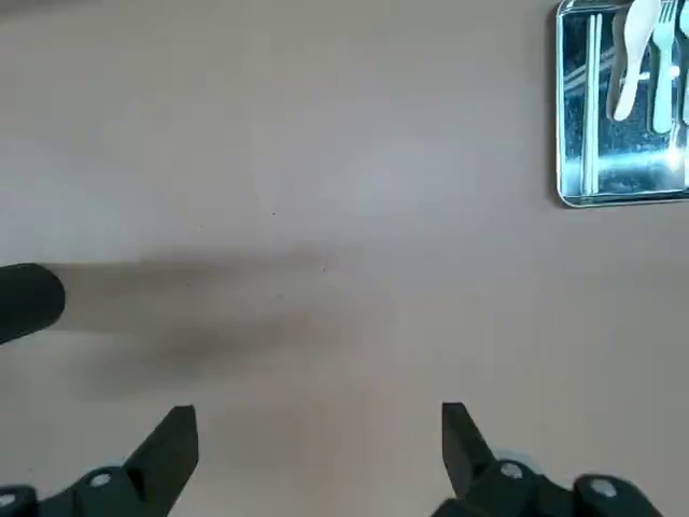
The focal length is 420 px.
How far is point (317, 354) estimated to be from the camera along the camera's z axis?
581mm

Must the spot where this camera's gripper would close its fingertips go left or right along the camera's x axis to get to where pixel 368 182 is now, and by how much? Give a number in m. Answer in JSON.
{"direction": "right", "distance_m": 0.039}

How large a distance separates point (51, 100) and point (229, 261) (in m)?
0.314

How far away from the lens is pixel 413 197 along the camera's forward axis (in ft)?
1.826

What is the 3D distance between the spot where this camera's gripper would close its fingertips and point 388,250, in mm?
420

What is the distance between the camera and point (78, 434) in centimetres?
59.6

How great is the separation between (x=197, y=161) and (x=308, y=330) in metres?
0.272

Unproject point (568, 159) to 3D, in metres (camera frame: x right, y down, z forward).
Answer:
(0.294, -0.133, 0.546)

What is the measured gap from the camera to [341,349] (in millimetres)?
580

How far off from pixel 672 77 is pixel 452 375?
48.5 cm

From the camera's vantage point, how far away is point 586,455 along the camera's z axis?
0.595 meters

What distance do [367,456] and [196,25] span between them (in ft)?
2.067

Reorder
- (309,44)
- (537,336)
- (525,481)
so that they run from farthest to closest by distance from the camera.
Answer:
(537,336)
(309,44)
(525,481)

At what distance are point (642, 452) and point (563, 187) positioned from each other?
399mm

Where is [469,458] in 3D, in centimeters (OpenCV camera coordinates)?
(3.3, 5.3, 11.0)

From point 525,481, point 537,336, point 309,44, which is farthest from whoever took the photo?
point 537,336

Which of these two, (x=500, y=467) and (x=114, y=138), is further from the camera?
(x=114, y=138)

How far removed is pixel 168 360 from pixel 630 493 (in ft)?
1.945

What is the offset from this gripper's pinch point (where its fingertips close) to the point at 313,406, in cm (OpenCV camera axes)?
(-3.7, 15.3, 43.4)

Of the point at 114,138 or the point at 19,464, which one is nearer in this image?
the point at 114,138

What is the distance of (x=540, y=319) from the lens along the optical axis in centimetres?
57.4

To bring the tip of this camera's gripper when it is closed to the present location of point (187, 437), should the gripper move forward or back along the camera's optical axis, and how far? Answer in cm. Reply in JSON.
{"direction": "back", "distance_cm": 2.5}

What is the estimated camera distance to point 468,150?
55.0 centimetres

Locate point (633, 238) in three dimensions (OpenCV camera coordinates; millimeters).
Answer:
(390, -30, 561)

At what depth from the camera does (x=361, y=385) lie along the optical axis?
0.586 m

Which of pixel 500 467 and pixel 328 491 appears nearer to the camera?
pixel 500 467

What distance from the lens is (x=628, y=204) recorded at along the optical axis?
0.552 meters
